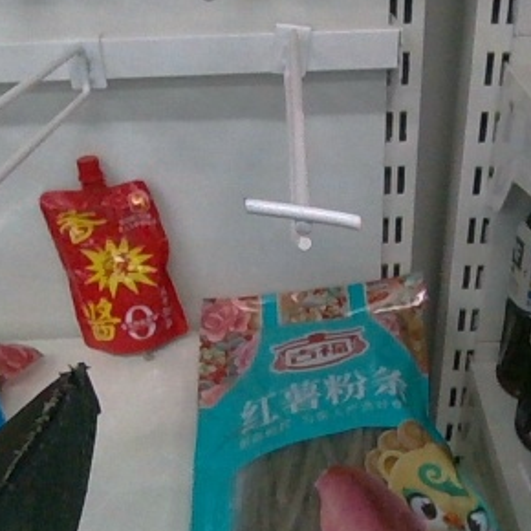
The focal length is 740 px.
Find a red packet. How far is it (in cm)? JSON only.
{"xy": [105, 227], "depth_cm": 60.2}
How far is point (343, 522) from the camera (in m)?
0.43
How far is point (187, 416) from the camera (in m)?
0.58
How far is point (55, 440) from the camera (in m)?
0.08
